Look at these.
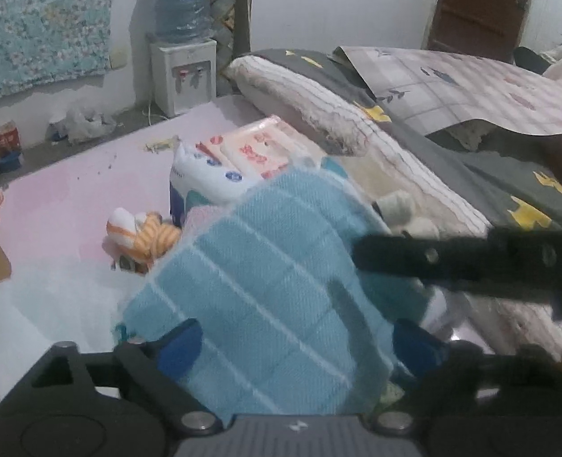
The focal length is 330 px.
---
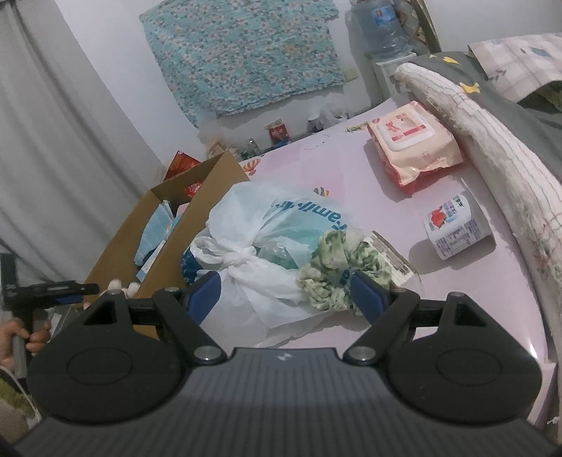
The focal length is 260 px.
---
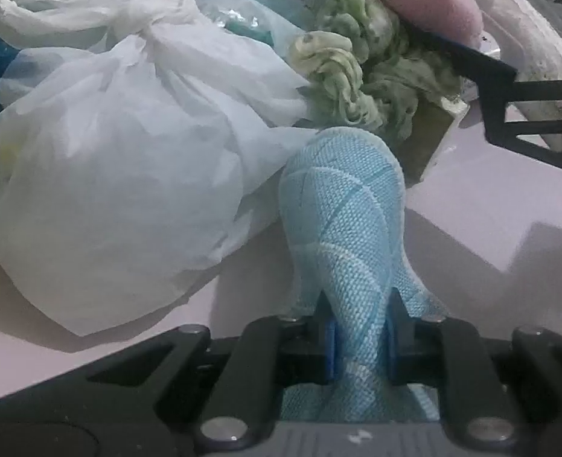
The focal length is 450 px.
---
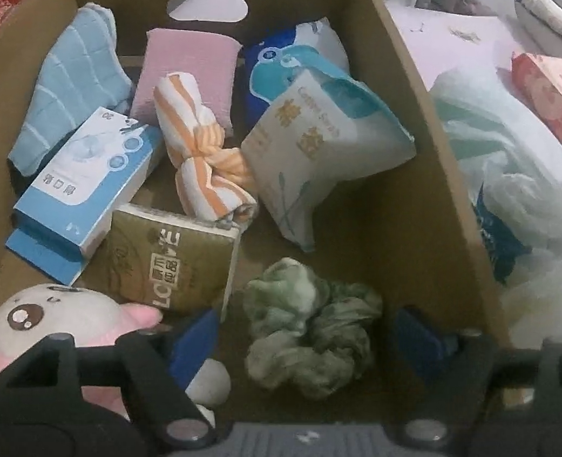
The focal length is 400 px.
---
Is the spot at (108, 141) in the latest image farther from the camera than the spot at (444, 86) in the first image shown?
nope
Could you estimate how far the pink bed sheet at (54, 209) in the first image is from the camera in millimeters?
about 393 mm
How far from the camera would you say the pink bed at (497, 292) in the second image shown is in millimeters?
about 171 mm
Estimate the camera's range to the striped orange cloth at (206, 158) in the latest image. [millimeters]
about 261 mm
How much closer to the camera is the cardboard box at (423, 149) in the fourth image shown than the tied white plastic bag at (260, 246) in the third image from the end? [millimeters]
63 mm
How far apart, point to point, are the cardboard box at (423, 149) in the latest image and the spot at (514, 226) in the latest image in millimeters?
about 70 mm
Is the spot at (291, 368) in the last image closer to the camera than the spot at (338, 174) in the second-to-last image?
nope
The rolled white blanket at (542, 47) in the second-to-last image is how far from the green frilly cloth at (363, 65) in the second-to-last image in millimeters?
about 214 mm
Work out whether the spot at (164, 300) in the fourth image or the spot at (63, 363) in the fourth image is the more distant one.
the spot at (164, 300) in the fourth image
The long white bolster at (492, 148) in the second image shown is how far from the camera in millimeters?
about 218 mm
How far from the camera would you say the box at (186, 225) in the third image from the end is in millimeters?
about 365 mm
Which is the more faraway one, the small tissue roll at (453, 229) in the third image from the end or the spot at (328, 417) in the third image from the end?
the small tissue roll at (453, 229) in the third image from the end
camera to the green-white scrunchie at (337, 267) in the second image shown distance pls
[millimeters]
about 236 mm
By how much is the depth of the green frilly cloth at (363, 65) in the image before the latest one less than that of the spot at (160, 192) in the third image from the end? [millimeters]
399 mm
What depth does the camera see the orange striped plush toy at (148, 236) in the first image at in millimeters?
about 294 mm
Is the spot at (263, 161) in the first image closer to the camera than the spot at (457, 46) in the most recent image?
yep
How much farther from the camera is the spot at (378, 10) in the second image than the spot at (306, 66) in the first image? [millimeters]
572 mm
